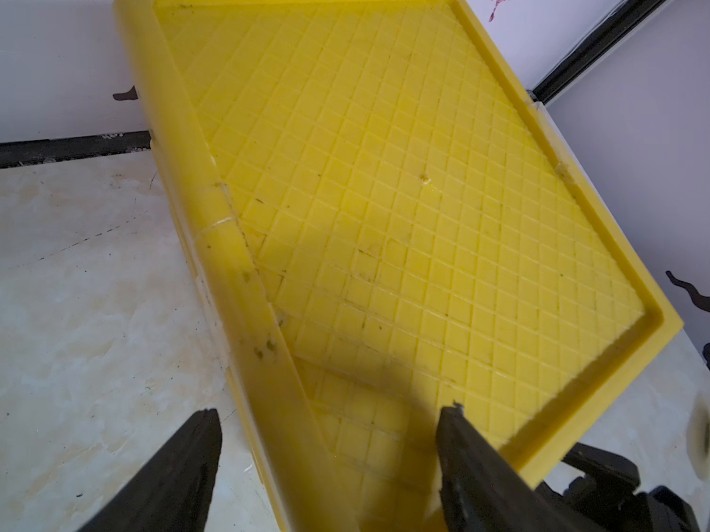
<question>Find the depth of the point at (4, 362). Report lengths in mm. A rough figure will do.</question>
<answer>approx. 214 millimeters</answer>
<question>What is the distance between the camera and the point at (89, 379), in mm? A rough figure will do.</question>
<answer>approx. 234 millimeters</answer>
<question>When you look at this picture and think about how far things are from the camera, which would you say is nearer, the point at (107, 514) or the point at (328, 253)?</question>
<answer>the point at (107, 514)</answer>
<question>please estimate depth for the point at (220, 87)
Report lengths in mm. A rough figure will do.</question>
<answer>approx. 108 millimeters</answer>
